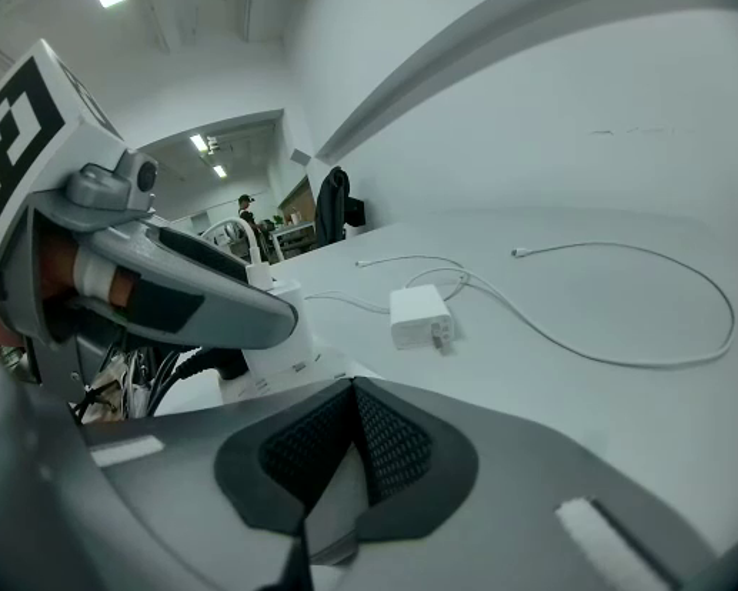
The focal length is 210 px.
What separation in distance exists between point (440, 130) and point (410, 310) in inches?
44.93

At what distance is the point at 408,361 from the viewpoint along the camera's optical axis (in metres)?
0.174

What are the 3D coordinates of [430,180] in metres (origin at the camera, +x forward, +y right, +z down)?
(1.094, 0.356, -0.647)

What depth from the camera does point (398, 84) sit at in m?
0.882

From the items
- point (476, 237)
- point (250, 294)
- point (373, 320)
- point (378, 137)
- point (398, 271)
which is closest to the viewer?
point (250, 294)

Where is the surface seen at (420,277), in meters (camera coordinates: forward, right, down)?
(0.327, 0.080, -0.027)

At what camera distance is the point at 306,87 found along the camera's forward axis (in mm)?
1653

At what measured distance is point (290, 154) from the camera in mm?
2247

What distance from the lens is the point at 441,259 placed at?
0.377m

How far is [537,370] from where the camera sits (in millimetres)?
129

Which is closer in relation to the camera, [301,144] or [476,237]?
[476,237]

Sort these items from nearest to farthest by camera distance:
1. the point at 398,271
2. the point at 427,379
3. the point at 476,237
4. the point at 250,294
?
the point at 250,294 → the point at 427,379 → the point at 398,271 → the point at 476,237

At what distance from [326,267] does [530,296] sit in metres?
0.417

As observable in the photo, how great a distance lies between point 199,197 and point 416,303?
6207 mm

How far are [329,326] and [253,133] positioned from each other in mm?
5322

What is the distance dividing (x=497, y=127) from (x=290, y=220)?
14.872 ft

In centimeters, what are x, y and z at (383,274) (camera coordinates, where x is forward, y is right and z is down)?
(37.4, 2.5, -3.6)

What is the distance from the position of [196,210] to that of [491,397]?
625.8 centimetres

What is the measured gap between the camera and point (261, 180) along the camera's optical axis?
4.592 meters

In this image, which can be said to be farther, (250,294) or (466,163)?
(466,163)

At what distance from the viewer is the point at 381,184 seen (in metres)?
1.516

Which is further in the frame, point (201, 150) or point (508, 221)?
point (201, 150)

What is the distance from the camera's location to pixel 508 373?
136 millimetres
